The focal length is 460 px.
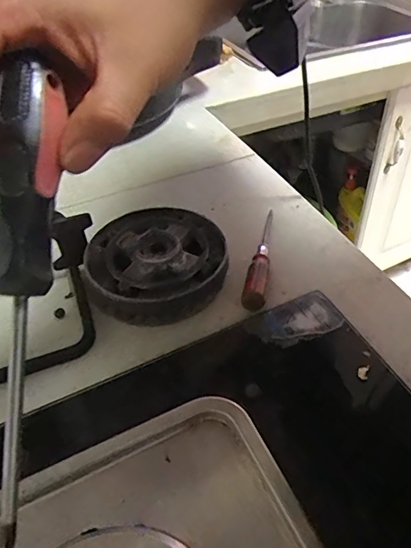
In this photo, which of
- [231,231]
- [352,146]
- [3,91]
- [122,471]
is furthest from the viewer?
[352,146]

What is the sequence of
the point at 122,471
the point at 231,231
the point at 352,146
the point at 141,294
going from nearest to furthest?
the point at 122,471 < the point at 141,294 < the point at 231,231 < the point at 352,146

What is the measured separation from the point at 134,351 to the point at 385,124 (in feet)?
2.699

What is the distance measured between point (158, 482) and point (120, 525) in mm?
32

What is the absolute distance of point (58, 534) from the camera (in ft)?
0.963

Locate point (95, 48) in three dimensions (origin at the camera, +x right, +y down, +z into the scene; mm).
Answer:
(-46, -96, 201)

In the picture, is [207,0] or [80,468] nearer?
[207,0]

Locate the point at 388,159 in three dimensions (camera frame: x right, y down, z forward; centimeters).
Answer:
(42.2, -26.5, 101.4)

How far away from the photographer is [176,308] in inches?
15.98

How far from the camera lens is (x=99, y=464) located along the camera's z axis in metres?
0.319

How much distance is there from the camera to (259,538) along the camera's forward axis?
287mm

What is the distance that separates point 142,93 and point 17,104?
0.051 m

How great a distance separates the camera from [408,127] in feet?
3.231

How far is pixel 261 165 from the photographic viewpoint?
23.30 inches

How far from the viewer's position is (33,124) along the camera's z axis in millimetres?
199

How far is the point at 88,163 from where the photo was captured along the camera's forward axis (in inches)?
8.31

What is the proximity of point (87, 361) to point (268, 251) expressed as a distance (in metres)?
0.195

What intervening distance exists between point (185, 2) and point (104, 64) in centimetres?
6.6

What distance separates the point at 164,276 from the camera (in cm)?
40.6

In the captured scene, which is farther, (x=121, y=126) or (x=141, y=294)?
(x=141, y=294)

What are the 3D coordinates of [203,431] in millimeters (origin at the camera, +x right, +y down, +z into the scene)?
(0, 111, 330)

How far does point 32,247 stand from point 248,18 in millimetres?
199

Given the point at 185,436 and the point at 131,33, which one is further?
the point at 185,436
